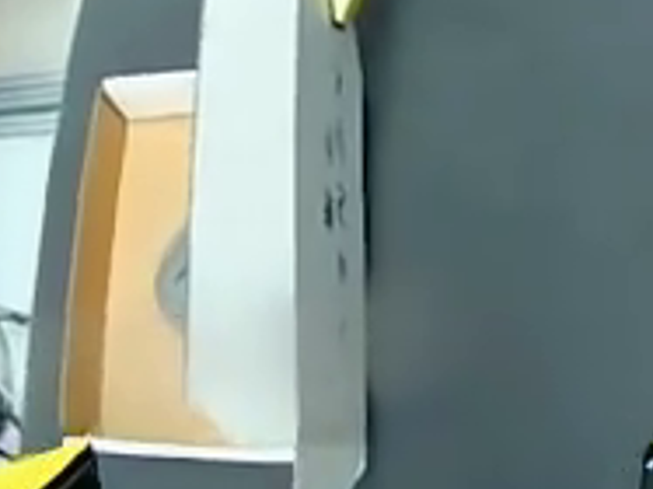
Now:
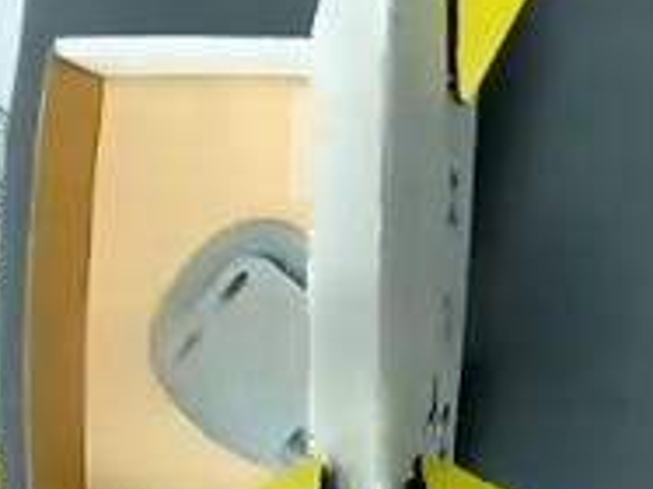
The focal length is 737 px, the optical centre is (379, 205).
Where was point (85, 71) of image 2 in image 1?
[118, 111]
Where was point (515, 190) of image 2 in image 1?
[397, 163]
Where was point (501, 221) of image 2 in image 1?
[390, 182]
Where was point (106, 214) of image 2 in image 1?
[126, 209]
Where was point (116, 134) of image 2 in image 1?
[133, 168]
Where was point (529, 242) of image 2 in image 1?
[410, 193]
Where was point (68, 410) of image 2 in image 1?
[92, 342]
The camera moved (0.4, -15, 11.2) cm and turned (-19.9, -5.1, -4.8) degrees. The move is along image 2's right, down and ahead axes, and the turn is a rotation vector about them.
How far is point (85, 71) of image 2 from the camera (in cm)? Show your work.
Match in image 1: (118, 111)
Lens distortion: too large to triangulate
Depth by eye ≈ 26.0 cm
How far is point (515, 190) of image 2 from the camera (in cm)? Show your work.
Match in image 1: (397, 163)
Lens distortion: small
With the camera's turn undone = (397, 163) rotated by (19.9, 5.1, 4.8) degrees = (483, -107)
Shift in y = -107 − 190 = -297 px
Pixels from centre = -107 − 205 = -312 px
Depth = (focal length × move down − pixels from centre × move ahead) / shift = (737 × (-15) − (-312) × 11.2) / (-297) = (-11055 − (-3494.4)) / (-297) = -7560.6 / (-297) = 25.5 cm
